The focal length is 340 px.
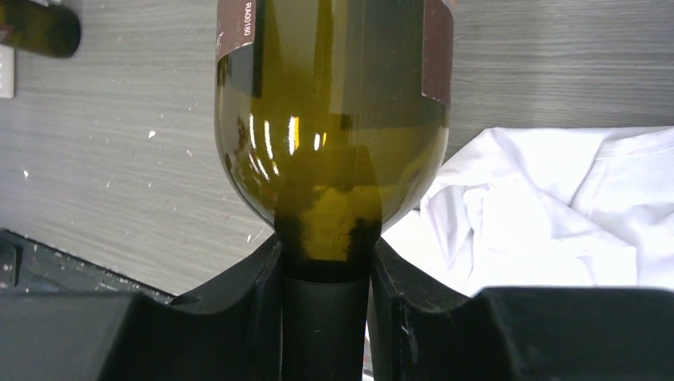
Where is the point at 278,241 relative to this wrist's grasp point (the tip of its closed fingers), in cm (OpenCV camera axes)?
(-1.6, -0.1, -2.6)

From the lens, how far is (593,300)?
0.109ft

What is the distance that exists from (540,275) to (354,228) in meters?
0.21

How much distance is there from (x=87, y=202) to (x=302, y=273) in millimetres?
500

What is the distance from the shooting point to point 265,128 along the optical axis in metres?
0.09

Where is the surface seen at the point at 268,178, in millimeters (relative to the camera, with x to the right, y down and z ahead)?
(-17, -4, 90)

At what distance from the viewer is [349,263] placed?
10.0 cm

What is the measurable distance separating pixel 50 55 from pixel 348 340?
1.857ft

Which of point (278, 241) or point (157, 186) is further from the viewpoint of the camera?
point (157, 186)

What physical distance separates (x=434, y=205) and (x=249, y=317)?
0.23 meters

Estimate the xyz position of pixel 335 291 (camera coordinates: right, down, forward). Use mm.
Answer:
(1, 28, 99)

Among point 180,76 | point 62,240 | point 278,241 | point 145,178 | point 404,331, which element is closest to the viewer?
point 404,331

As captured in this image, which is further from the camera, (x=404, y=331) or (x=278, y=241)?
(x=278, y=241)

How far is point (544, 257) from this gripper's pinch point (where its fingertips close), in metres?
0.18

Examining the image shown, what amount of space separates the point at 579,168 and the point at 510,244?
0.07 m

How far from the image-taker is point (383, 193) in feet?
0.29

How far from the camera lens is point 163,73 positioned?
0.41 m

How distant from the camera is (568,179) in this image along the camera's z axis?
0.817 feet

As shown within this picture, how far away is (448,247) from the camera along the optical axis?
0.909 feet

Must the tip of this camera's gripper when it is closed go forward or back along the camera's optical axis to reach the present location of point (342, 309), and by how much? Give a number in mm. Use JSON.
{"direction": "back", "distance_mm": 49}

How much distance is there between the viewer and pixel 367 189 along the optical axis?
0.09 m

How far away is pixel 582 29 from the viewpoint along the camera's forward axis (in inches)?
9.76

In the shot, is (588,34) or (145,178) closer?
(588,34)

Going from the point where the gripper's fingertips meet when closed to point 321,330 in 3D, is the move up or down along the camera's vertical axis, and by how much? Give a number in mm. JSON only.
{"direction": "down", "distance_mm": 21}

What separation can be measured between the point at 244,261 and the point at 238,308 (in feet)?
0.12

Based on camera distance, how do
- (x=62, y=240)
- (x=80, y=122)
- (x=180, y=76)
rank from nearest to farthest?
(x=180, y=76), (x=80, y=122), (x=62, y=240)

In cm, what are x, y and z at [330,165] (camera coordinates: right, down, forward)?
(-0.1, -0.7, 8.4)
